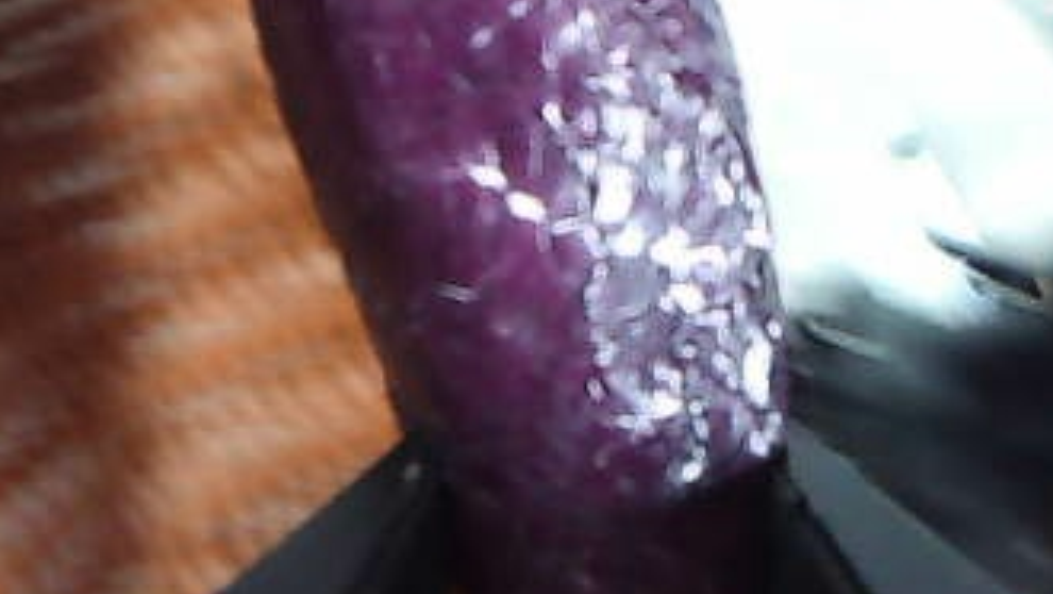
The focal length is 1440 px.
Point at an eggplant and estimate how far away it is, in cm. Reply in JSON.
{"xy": [537, 180], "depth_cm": 11.0}
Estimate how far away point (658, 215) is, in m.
0.114
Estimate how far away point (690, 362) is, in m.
0.117
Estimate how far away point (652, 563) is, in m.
0.119
